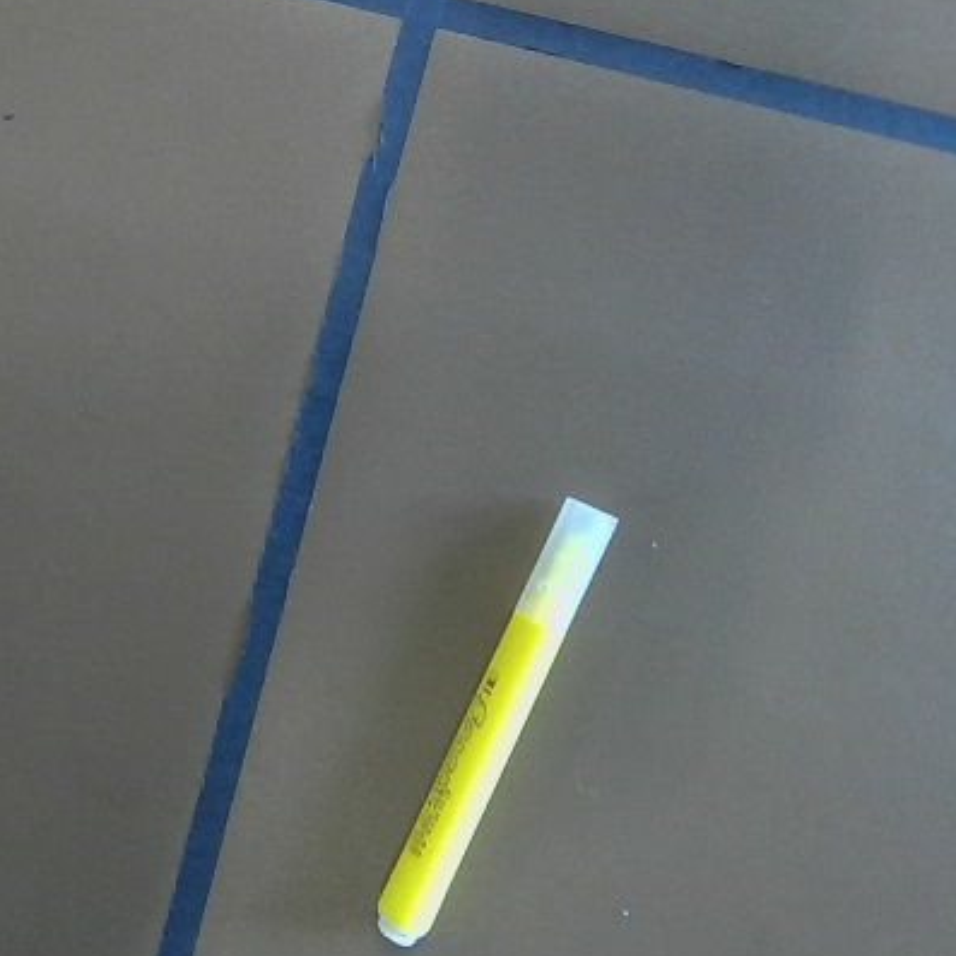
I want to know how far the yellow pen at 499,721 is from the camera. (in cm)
31.0 centimetres or so.

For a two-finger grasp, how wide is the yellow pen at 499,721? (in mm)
That'd be about 16 millimetres.

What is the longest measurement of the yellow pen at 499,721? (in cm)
It comes to about 13.5 centimetres.

